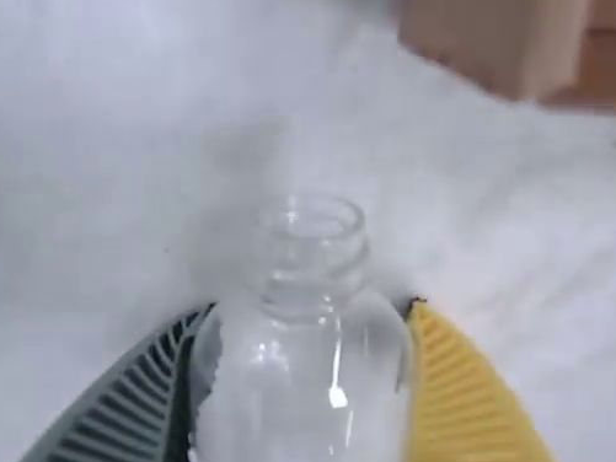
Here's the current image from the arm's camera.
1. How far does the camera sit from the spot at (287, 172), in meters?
0.110 meters
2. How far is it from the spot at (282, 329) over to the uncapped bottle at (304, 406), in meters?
0.018 meters
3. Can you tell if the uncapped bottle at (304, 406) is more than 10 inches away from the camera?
Nope
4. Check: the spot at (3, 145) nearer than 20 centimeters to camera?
Yep
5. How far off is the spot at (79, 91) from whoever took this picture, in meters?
0.102 meters
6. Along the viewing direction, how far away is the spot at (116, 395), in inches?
4.5 inches
